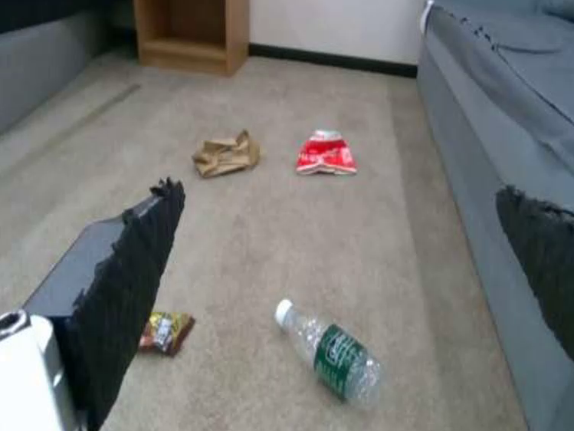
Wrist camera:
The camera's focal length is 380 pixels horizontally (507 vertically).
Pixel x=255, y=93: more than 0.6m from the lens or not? Yes.
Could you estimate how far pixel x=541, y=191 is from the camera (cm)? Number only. 48.0
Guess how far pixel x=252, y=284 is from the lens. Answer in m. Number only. 0.696
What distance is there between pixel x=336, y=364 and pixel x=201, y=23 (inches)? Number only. 61.2
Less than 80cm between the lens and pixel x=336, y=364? Yes.
